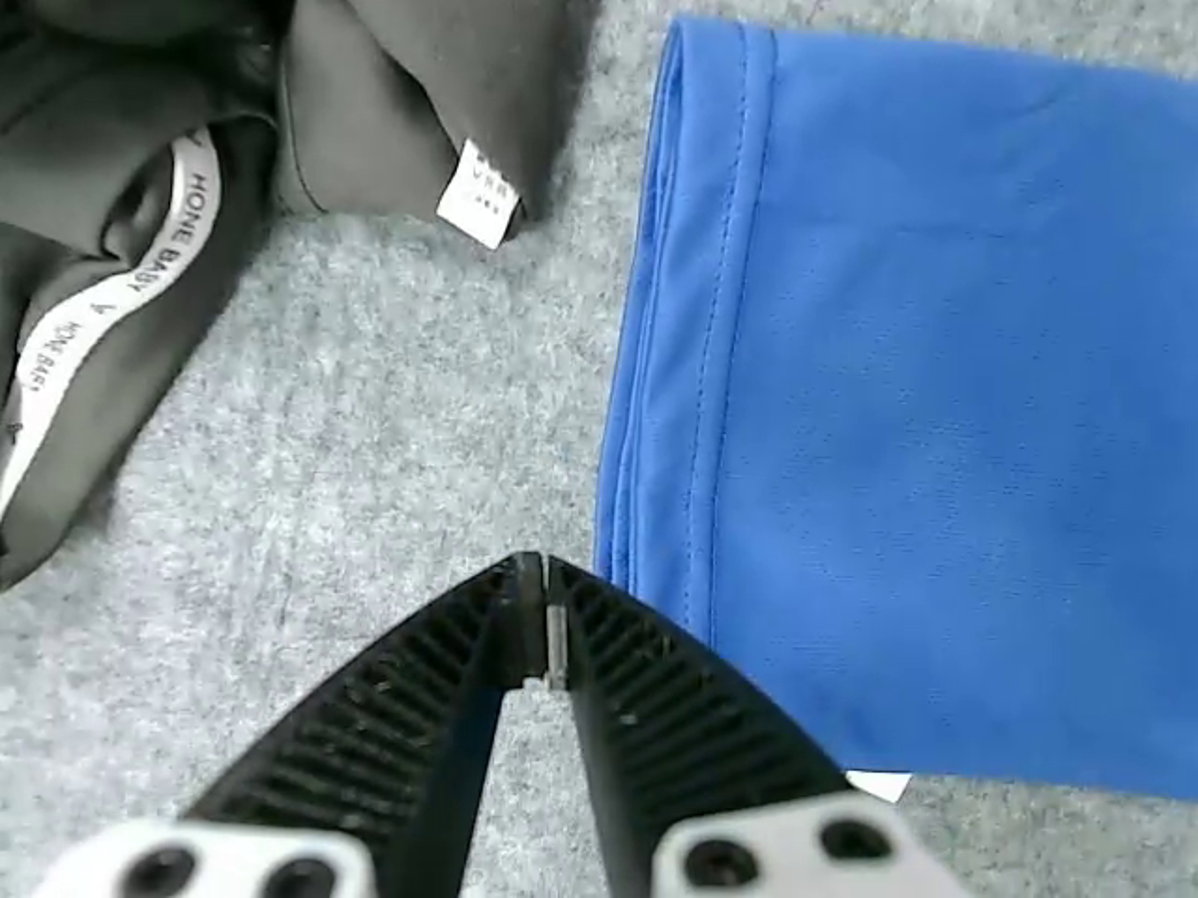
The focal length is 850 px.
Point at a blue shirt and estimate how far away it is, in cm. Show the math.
Location: (936, 375)
Edge pixels: (885, 769), (953, 43)
Span in pixels = sqrt((953 - 885)^2 + (769 - 43)^2) = 729 px
Actual span ≈ 15.5 cm
Distance from the camera = focal length * actual span / span in pixels = 850 * 15.5 / 729 = 18.1 cm
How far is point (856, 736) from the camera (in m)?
0.191
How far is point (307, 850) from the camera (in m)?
0.072
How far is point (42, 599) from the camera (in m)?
0.198
